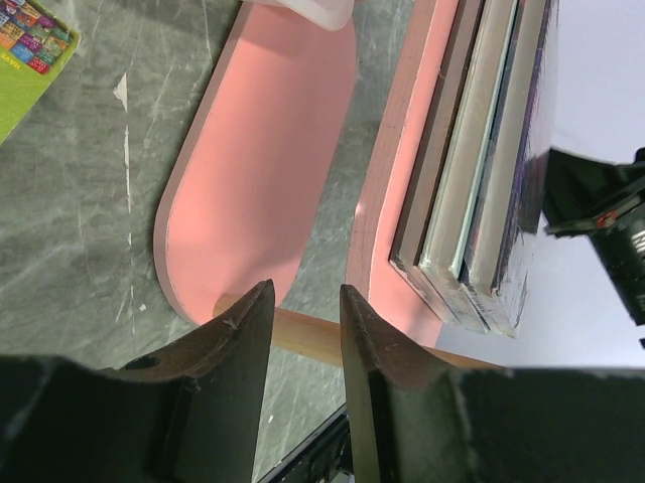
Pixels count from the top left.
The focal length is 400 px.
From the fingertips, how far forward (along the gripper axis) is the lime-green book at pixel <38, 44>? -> 12.0 cm.
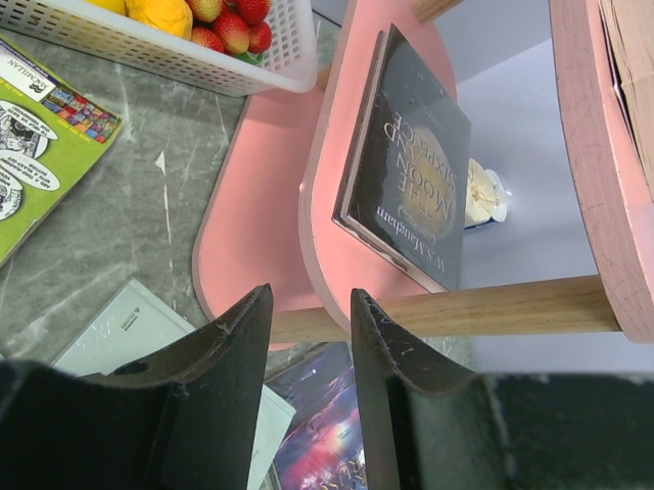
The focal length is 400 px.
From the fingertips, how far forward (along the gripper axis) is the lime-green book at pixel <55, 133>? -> 18.6 cm.
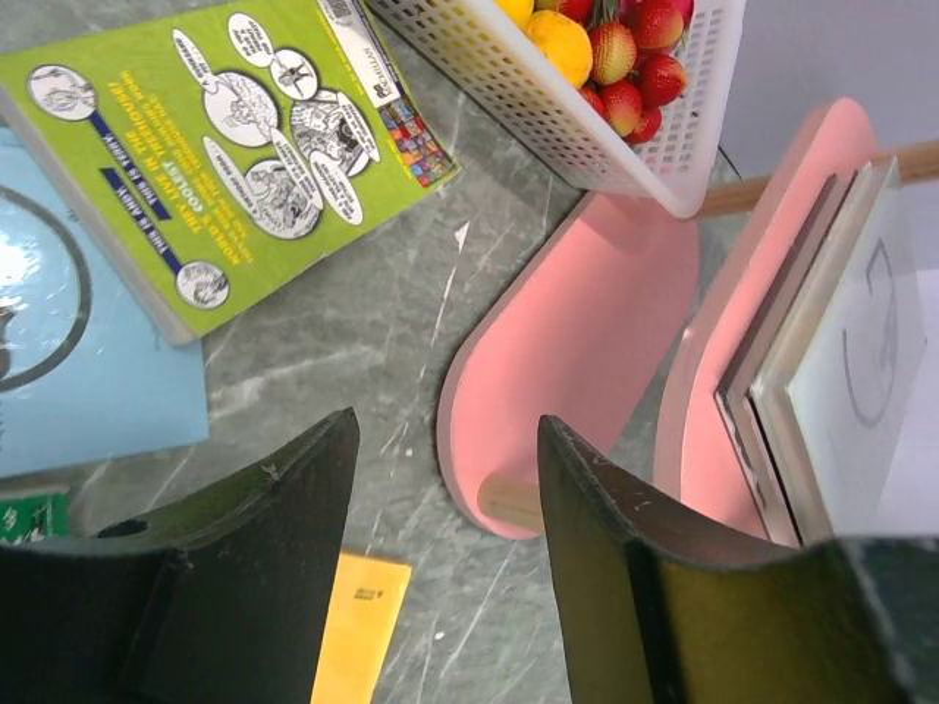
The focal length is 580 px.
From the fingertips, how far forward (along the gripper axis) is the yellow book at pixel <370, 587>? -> 3.6 cm.
